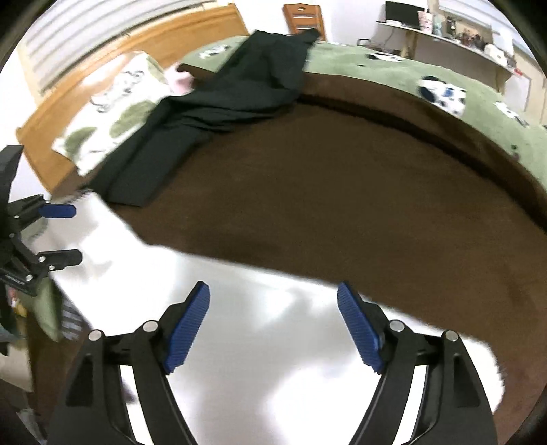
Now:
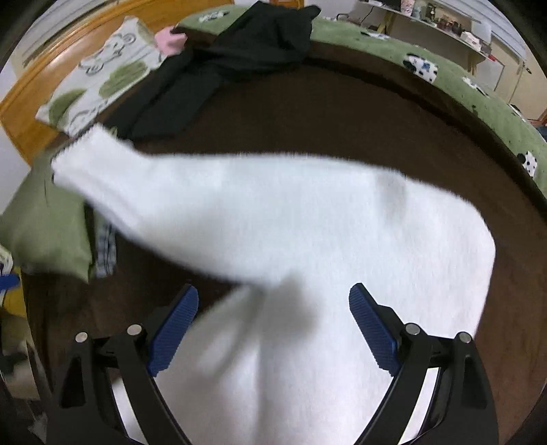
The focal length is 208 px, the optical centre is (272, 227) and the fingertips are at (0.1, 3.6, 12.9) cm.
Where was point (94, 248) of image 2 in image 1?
[62, 317]
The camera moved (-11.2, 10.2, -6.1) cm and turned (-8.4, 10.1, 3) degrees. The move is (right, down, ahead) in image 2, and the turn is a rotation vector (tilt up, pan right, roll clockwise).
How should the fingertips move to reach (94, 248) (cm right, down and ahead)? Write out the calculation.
Same point in image 1: (62, 317)
Lens distortion: too large to triangulate
Depth ≈ 19.3 cm
Right of the camera ≈ -22.7 cm
Down from the camera ≈ 2.6 cm
From the fingertips = (right, down, depth) - fingertips = (-22.7, 2.6, 19.3) - (0.1, 3.6, 12.9) = (-22.8, -1.0, 6.4) cm
Between the fingers? no
